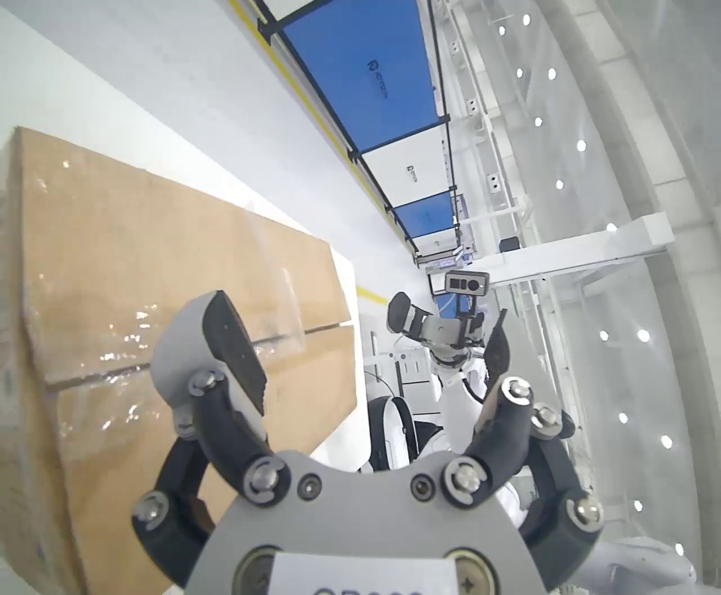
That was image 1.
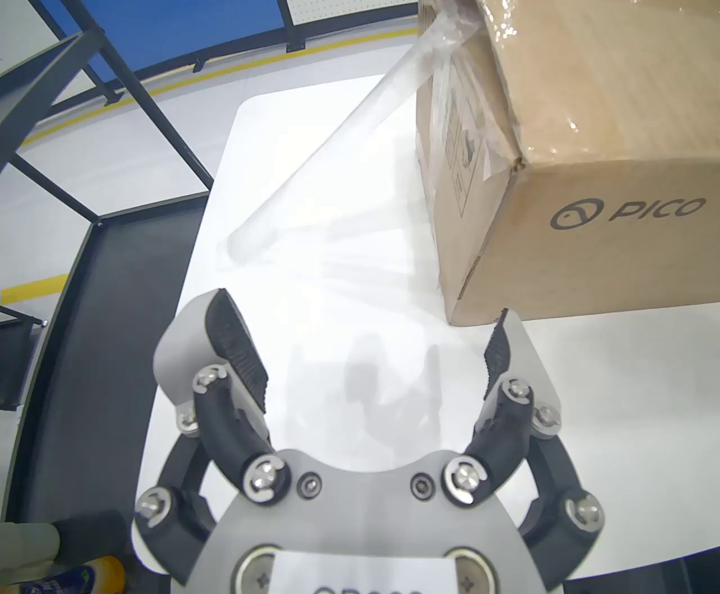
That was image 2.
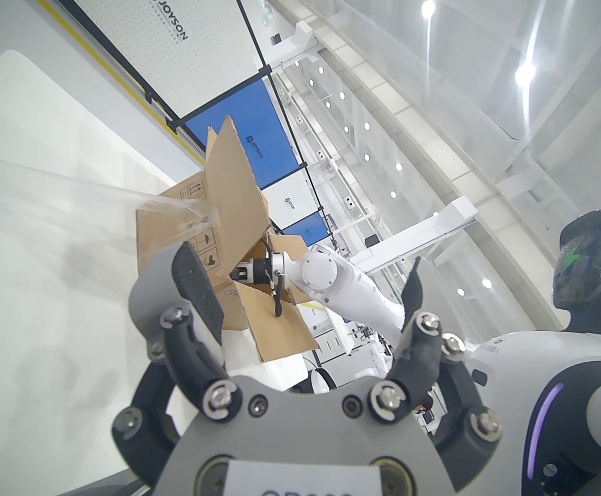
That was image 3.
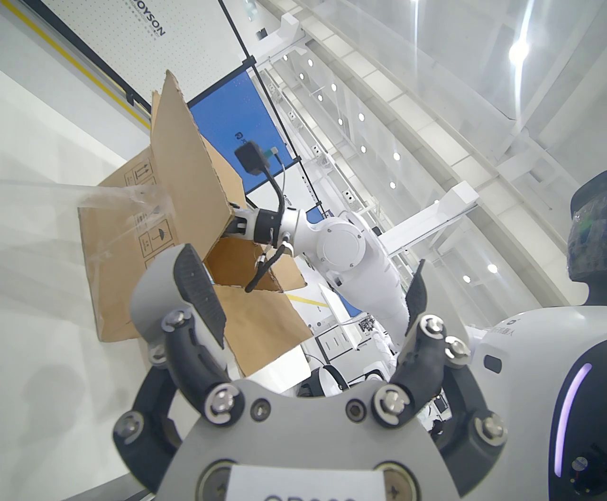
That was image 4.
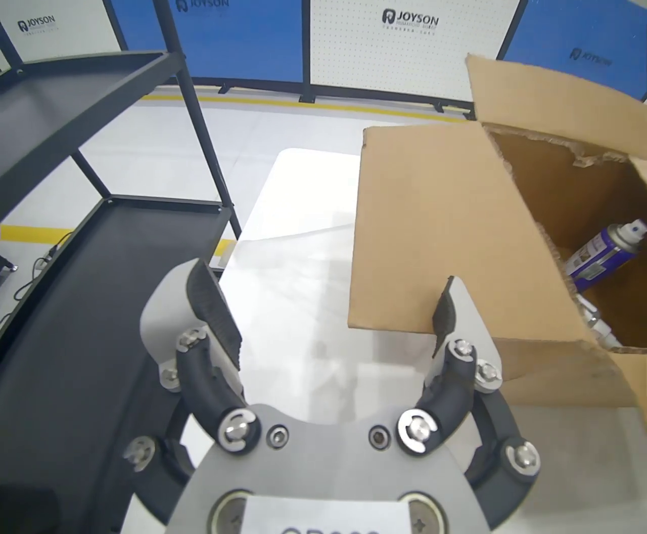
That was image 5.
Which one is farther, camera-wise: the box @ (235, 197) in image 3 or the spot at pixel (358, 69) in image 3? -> the spot at pixel (358, 69) in image 3
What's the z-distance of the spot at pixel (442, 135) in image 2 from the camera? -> 0.6 ft
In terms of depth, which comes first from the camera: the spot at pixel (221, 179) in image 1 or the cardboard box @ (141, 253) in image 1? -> the cardboard box @ (141, 253) in image 1
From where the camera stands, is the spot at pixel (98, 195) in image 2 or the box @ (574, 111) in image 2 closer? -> the box @ (574, 111) in image 2
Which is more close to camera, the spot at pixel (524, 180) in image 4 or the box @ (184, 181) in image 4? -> the box @ (184, 181) in image 4
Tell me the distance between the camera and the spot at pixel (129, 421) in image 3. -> 0.2 ft
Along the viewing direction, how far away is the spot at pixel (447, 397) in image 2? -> 0.7 ft
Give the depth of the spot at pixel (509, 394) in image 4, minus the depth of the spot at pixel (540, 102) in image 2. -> 0.7 ft
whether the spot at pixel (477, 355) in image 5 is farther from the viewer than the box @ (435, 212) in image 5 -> nope
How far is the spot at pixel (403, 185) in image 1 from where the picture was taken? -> 12.8 ft
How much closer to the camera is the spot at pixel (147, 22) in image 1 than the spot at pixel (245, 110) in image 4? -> 5.0 ft
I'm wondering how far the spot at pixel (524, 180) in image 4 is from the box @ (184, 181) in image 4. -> 18.7 ft
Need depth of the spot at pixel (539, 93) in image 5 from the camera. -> 0.8 ft
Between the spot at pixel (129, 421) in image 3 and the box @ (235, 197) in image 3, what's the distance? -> 0.9 ft
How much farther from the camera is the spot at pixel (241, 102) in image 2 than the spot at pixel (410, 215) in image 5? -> 4.6 ft
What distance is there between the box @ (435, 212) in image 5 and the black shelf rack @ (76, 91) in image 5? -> 1.6 ft
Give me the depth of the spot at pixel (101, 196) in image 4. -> 1.0 ft
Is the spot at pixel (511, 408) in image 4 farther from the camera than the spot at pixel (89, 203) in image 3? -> nope
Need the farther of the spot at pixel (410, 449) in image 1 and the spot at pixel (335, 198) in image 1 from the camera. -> the spot at pixel (335, 198) in image 1
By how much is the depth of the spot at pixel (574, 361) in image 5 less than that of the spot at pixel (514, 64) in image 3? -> 9.8 ft
